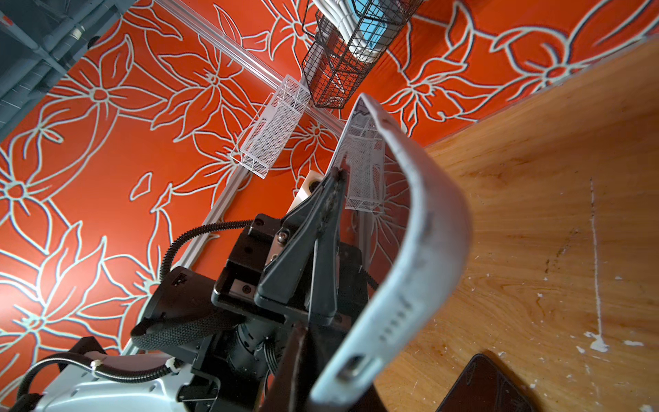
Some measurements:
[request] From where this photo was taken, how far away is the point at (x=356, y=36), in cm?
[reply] The point at (x=356, y=36) sits about 35 cm away.
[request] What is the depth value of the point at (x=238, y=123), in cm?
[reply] Somewhere near 75 cm.
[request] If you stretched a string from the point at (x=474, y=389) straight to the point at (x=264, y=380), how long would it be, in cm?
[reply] Straight line: 23 cm.
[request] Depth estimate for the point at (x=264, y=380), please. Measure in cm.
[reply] Roughly 20 cm.
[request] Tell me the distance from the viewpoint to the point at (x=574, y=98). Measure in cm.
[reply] 34 cm.
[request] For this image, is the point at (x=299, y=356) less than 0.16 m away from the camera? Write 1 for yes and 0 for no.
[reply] 1
